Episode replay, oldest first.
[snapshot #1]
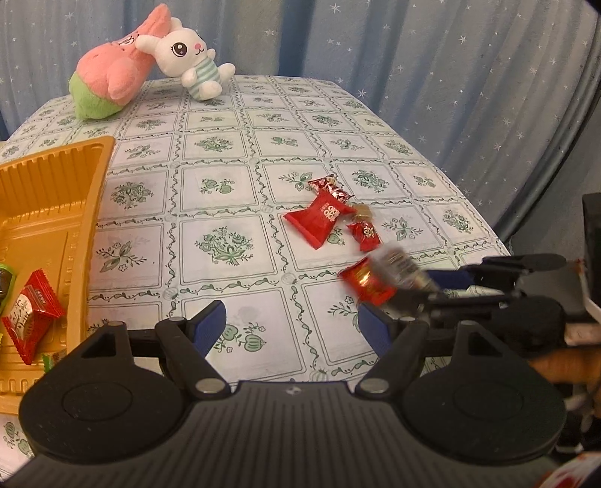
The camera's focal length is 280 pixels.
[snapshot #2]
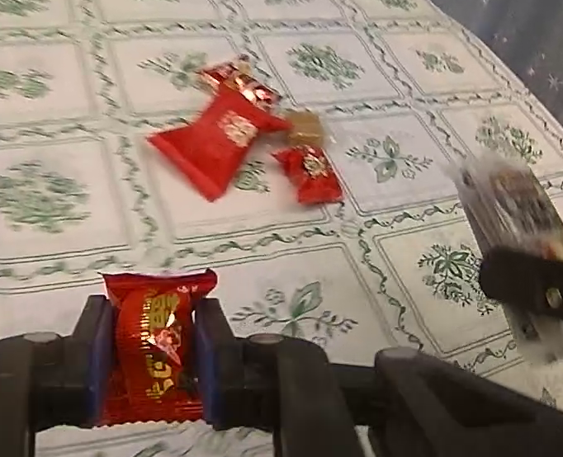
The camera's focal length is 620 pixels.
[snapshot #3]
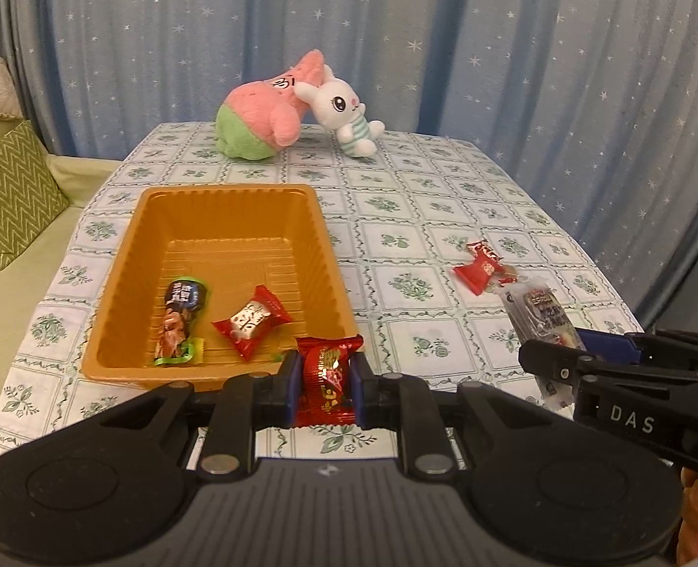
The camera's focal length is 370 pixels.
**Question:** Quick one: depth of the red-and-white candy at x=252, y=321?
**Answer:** 31.5 cm

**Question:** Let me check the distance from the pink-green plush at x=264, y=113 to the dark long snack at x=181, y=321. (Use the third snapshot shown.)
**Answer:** 39.4 cm

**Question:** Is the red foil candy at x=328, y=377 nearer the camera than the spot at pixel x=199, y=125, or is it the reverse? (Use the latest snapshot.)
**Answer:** The red foil candy at x=328, y=377

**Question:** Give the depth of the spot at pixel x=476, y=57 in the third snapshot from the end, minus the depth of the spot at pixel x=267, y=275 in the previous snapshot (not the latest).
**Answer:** 28.6 cm

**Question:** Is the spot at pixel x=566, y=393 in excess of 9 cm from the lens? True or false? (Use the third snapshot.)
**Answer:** True

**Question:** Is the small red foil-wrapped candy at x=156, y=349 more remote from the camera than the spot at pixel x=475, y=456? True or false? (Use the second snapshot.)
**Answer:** True

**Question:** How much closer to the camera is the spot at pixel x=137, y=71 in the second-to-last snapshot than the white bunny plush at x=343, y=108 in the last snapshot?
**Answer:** 24.9 cm

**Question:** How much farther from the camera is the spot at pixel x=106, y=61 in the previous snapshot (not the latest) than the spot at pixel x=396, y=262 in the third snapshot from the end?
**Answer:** 11.7 cm

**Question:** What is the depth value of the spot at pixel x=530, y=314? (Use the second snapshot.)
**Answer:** 19.5 cm

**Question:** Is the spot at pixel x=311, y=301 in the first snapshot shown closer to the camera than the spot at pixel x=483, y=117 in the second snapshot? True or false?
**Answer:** True

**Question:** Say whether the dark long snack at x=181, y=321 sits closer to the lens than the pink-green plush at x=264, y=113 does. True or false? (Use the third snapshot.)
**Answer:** True

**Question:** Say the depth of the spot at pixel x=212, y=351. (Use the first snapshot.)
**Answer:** 18.5 cm

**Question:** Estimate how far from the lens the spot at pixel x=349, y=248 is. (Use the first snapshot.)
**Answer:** 27.4 cm

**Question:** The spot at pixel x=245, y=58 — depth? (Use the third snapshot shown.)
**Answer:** 85.2 cm

